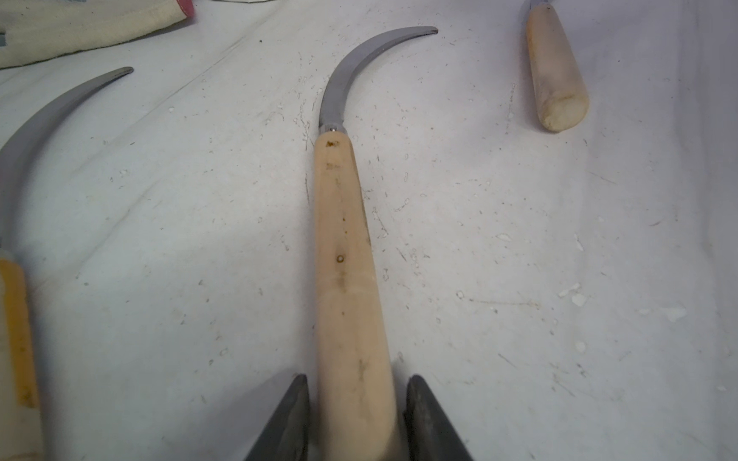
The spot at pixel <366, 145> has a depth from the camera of 16.8 centimetres.
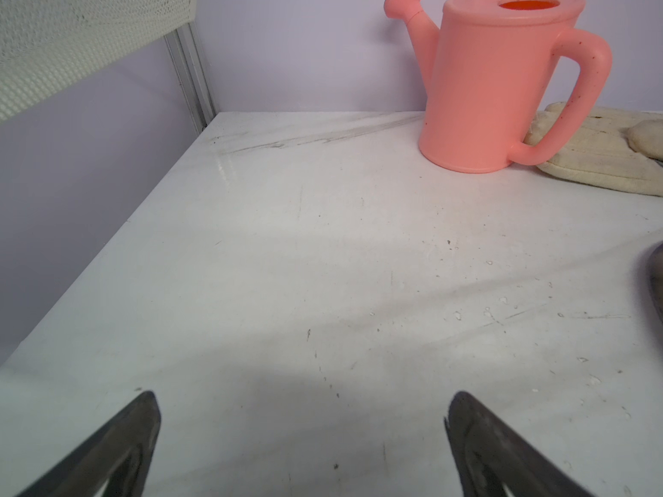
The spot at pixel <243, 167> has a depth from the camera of 32.7 centimetres.
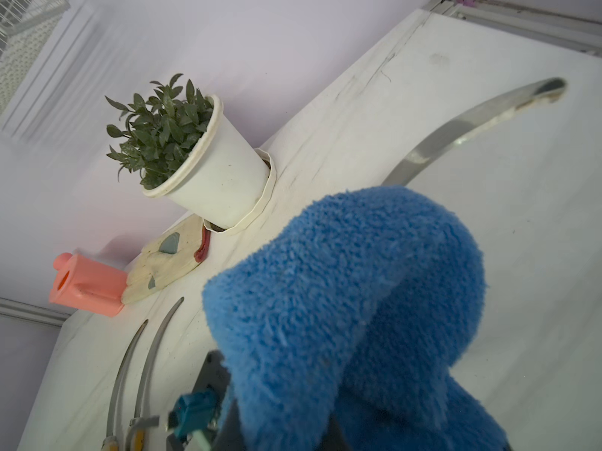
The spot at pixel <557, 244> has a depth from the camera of 20.1 centimetres.
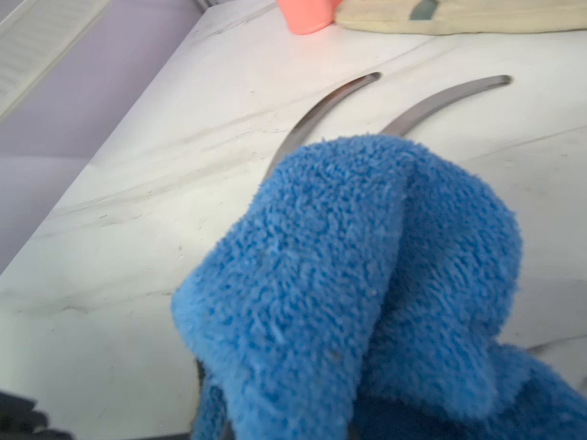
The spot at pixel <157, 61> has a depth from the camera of 60.3 centimetres.
